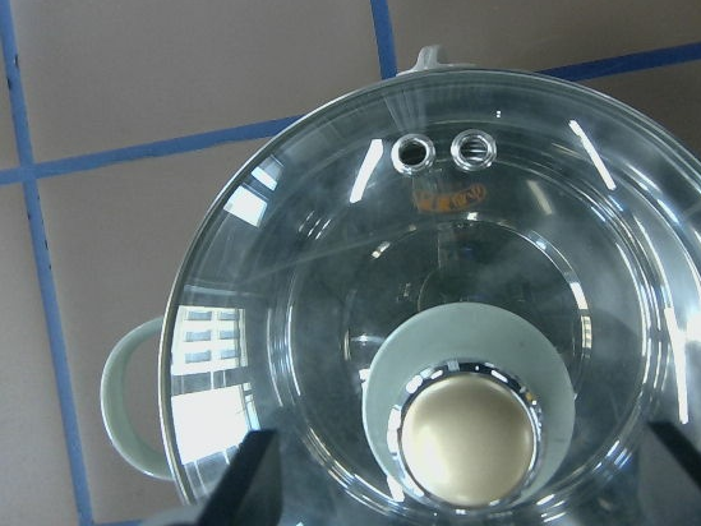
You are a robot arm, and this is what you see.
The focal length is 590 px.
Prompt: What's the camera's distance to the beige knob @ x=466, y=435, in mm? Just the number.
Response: 165

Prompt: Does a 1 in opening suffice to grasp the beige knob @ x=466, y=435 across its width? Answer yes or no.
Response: No.

